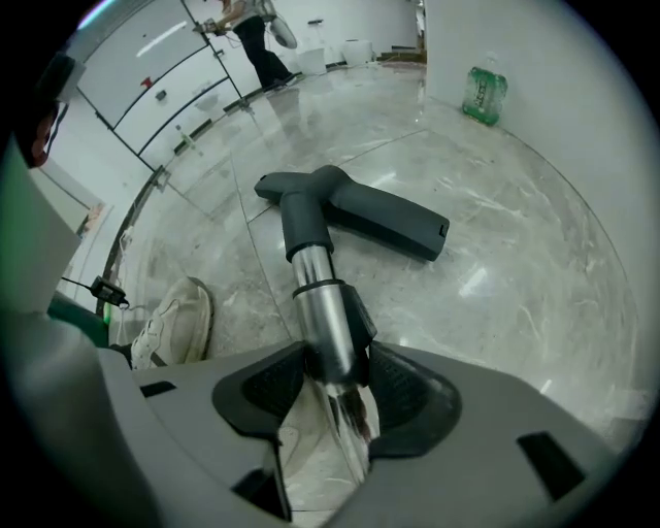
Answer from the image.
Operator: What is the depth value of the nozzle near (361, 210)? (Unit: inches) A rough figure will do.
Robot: 5 inches.
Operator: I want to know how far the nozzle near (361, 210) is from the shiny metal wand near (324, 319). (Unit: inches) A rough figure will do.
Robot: 4 inches.
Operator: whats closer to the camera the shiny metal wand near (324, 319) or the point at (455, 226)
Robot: The shiny metal wand near (324, 319).
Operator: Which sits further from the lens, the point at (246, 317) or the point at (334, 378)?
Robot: The point at (246, 317).
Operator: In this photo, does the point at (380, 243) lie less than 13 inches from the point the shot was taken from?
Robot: Yes.
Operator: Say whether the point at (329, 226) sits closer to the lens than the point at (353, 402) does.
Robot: No.
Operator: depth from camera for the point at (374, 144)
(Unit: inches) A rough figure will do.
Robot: 9 inches.
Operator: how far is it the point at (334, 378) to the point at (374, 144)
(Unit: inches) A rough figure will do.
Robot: 13 inches.
